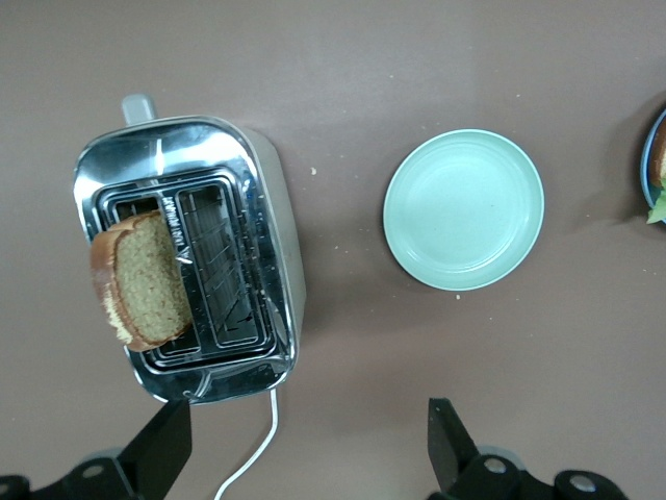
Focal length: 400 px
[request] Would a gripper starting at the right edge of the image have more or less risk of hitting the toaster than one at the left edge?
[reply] Less
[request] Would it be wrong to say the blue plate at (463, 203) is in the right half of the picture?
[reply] No
